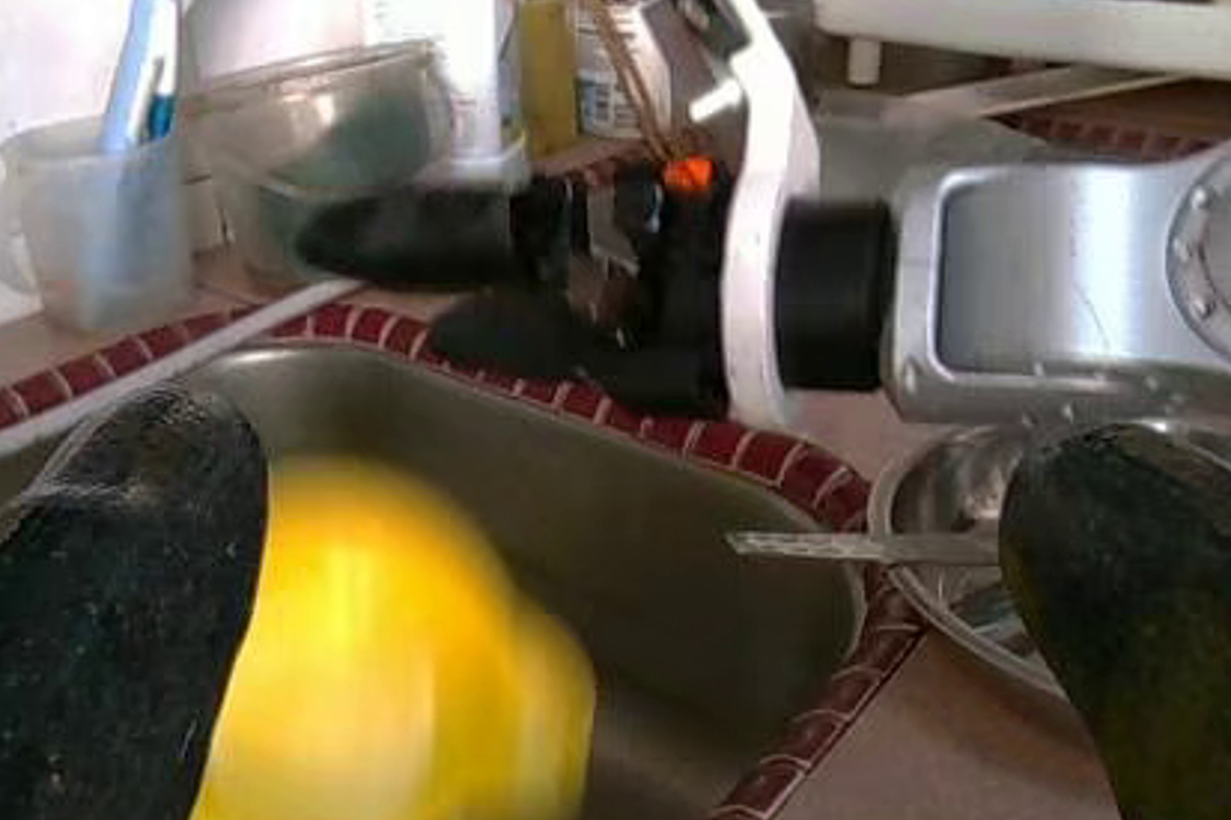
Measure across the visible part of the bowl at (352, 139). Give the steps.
Actual size ~ 11.7 cm
Edge pixels: (218, 202), (445, 97)
Apparent size = sqrt((445 - 218)**2 + (202 - 97)**2) = 250 px
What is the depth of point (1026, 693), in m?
0.281
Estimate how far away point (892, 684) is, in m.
0.300
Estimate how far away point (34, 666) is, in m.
0.063
